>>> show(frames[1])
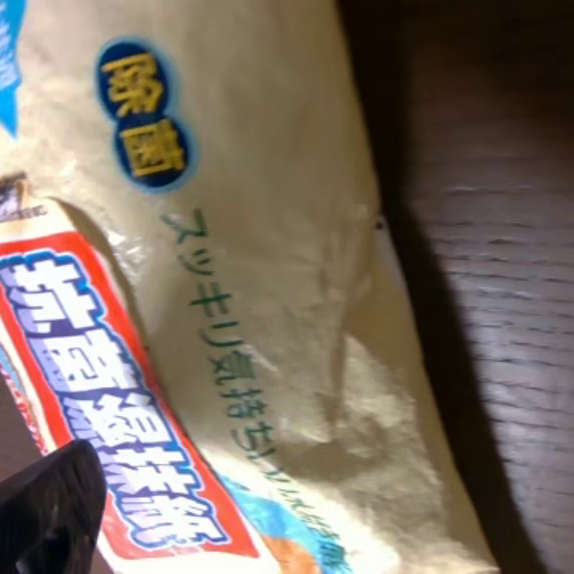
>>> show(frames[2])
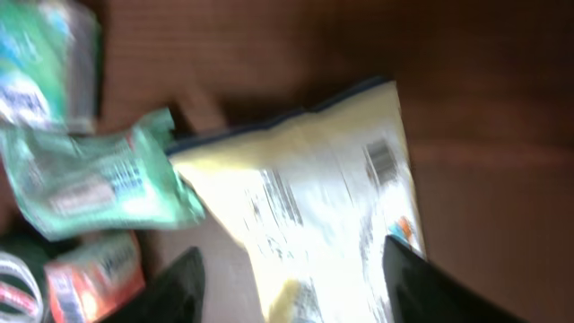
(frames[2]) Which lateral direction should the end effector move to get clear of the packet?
Right
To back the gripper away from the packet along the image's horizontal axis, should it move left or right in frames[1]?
Right
